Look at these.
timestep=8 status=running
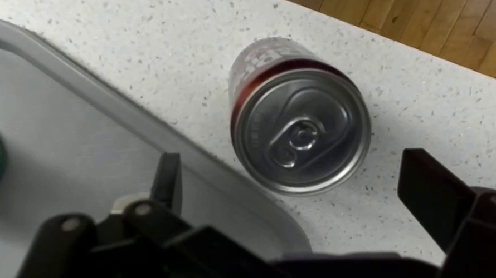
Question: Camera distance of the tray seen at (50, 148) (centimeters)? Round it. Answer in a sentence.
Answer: Its depth is about 26 cm.

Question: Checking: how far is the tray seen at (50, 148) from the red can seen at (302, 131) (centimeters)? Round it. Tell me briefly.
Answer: 19 cm or so.

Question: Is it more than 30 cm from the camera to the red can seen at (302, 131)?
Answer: Nope.

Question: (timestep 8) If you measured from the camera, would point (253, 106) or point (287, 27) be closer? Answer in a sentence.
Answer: I'd say point (253, 106).

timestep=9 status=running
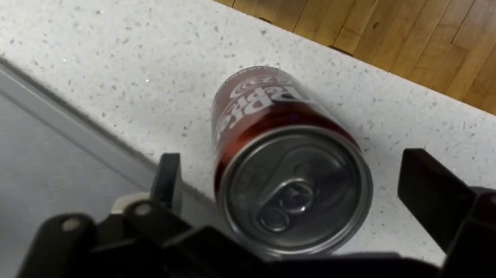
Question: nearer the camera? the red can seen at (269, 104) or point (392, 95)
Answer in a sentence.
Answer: The red can seen at (269, 104) is closer.

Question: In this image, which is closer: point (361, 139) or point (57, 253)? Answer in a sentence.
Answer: The closer one is point (57, 253).

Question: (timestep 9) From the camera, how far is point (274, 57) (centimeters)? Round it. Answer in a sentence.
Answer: Its depth is about 23 cm.

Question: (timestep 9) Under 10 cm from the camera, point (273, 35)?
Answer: Nope.

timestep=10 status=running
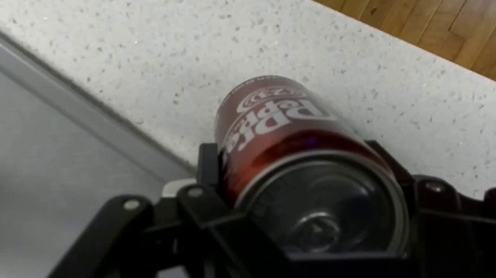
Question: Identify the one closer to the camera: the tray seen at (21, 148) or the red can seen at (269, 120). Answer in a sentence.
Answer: The red can is the nearer one.

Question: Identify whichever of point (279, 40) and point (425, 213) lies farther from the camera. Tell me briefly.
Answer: Farther: point (279, 40)

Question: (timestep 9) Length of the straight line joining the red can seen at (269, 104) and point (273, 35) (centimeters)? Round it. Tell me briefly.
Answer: About 8 cm, straight-line.

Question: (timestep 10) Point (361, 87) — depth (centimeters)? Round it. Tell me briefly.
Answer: 23 cm.

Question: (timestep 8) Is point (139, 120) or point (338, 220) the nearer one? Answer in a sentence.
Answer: Point (139, 120) is in front.

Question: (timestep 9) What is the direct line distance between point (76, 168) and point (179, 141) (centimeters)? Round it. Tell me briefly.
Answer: About 6 cm, straight-line.

